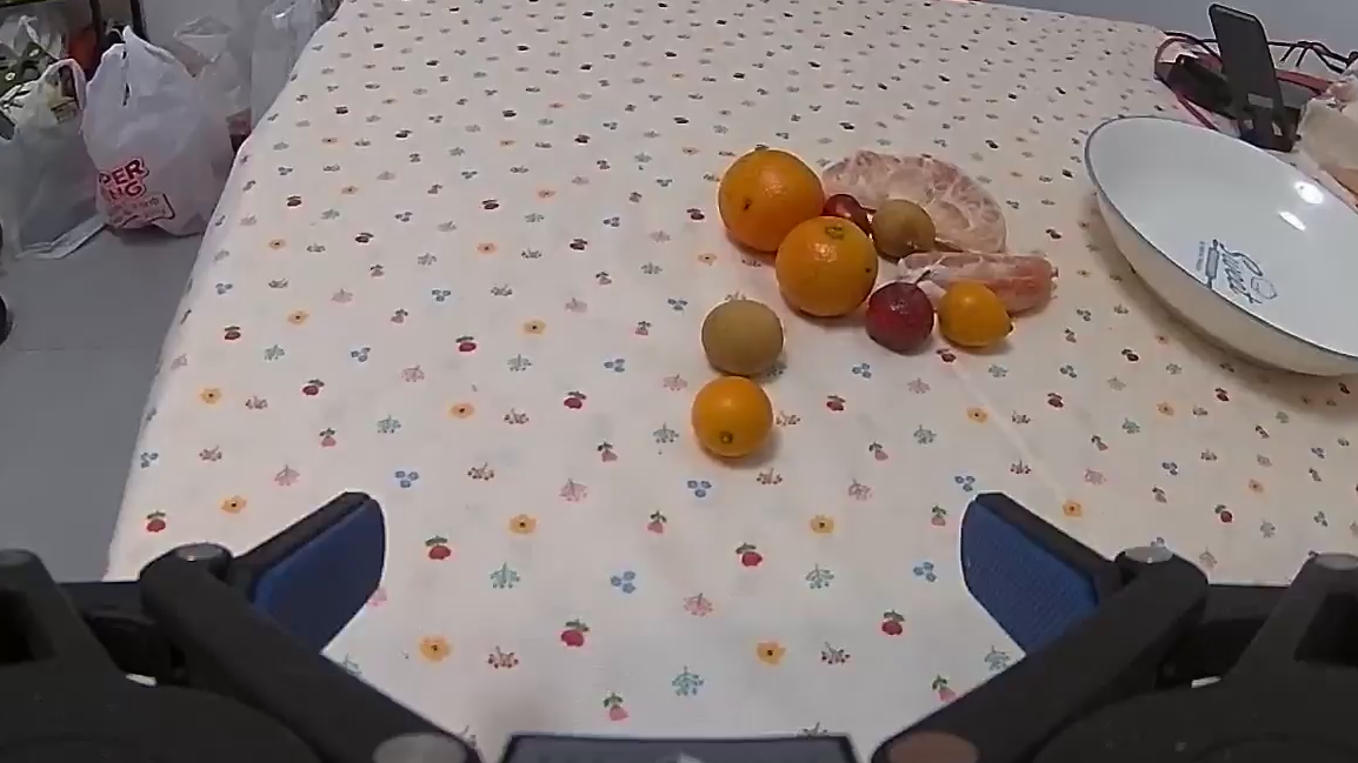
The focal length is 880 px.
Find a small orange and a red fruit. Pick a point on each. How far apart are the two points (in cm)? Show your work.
Small orange: at (731, 416), depth: about 26.5 cm
Red fruit: at (899, 316), depth: about 31.6 cm
Gap across the image: about 7.1 cm
Depth gap = 31.6 - 26.5 = 5.1 cm
Distance = sqrt(gap across the image^2 + depth gap^2) = sqrt(7.1^2 + 5.1^2) = 8.7 cm
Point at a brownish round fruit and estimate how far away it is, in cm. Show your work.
Pixel: (743, 338)
Opposite edges: (700, 332), (784, 343)
Size in the image = sqrt((784 - 700)^2 + (343 - 332)^2) = 85 px
Physical size: about 2.9 cm
Depth = focal length * physical size / size in the image = 880 * 2.9 / 85 = 30.0 cm
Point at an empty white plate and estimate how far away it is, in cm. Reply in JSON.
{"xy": [1158, 167], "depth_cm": 43.4}
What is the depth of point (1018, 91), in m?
0.53
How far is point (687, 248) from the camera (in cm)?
36.0
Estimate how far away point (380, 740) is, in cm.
6.1
